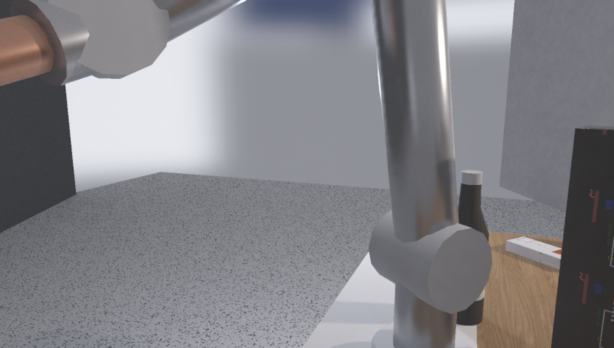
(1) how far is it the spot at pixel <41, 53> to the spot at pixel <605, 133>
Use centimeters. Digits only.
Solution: 53.3
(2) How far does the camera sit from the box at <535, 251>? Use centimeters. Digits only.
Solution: 89.8
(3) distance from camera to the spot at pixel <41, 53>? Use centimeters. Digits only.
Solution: 34.8
